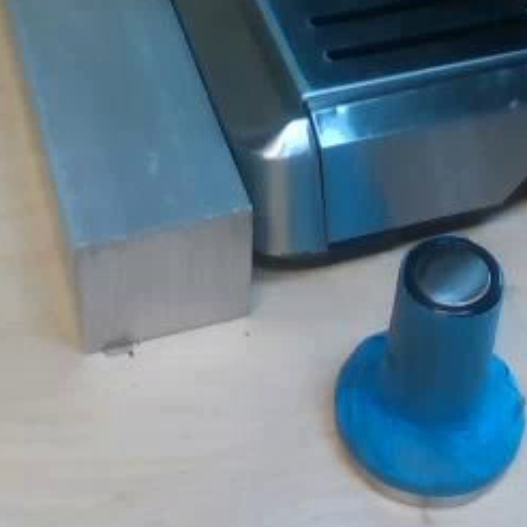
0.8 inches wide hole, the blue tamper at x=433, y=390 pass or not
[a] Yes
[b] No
b
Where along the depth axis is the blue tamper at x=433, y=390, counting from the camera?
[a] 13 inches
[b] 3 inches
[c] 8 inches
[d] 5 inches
a
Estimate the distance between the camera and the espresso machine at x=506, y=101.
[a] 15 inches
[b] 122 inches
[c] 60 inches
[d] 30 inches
a
